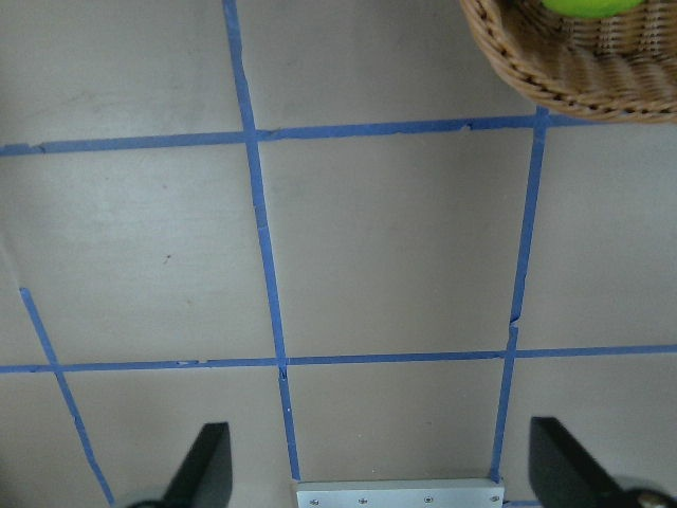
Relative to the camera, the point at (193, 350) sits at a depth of 51 cm.
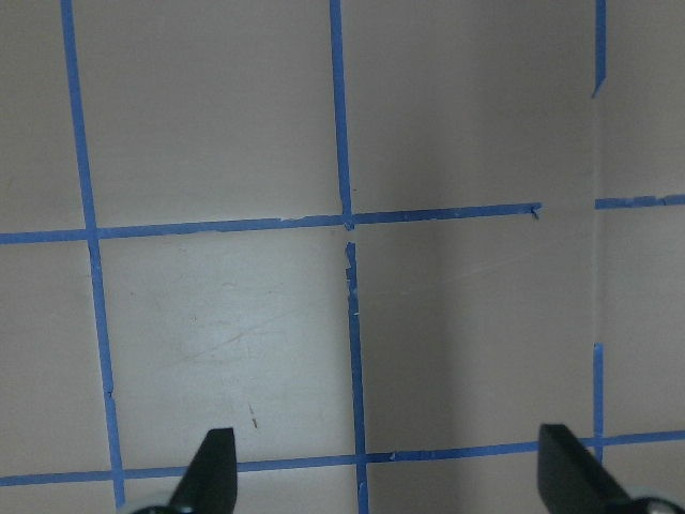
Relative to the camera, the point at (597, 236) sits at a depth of 48 cm.
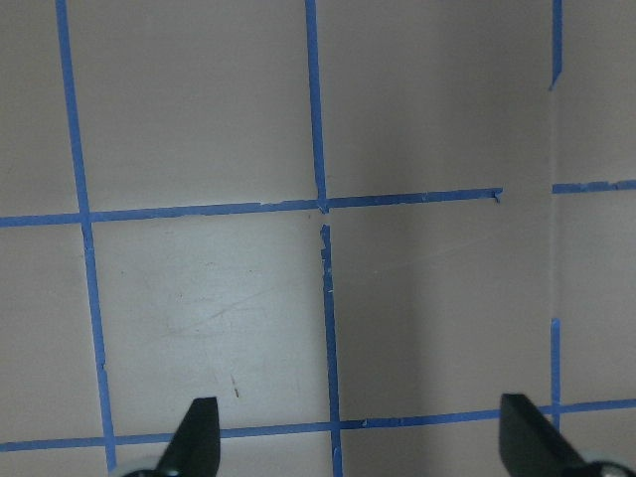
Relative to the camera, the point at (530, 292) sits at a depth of 48 cm.
